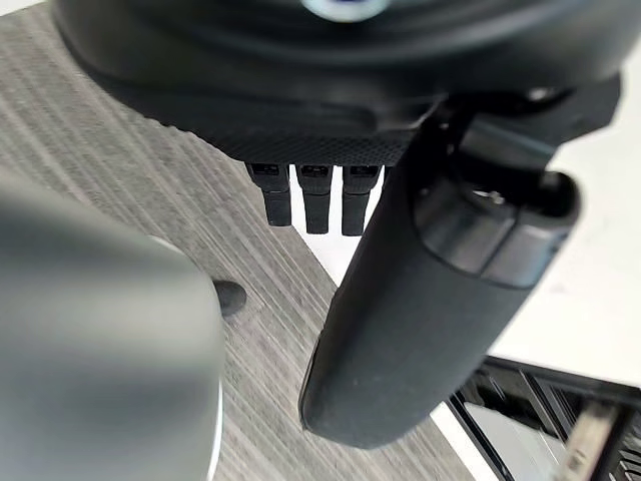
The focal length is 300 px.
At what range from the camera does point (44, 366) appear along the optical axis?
0.301ft

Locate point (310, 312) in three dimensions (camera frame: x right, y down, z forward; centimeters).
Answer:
(-5.2, 12.6, 65.7)

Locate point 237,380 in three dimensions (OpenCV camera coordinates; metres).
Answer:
(-0.189, 0.245, 0.585)

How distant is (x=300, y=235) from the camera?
659 millimetres

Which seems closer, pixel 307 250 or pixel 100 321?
pixel 100 321

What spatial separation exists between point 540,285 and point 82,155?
68.9 cm

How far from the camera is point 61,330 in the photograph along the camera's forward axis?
0.100m

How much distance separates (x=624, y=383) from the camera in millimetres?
288

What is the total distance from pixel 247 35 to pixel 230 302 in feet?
1.937

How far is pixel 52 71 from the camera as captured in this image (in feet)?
1.617

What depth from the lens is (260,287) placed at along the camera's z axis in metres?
0.616

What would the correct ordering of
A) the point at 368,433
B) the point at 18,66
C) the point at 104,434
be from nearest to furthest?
1. the point at 368,433
2. the point at 104,434
3. the point at 18,66

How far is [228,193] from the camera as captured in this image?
0.601m

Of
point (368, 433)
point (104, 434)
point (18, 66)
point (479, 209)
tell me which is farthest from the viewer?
point (18, 66)

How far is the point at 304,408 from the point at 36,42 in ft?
2.463

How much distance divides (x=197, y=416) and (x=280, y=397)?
21.27 inches

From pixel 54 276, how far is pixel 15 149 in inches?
22.43

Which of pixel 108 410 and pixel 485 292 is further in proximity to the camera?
pixel 108 410

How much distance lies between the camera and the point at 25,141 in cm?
47.5

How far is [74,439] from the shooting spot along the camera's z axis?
92mm

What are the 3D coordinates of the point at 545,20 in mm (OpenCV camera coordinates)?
(25, -28, 36)

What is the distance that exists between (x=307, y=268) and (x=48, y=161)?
0.482m
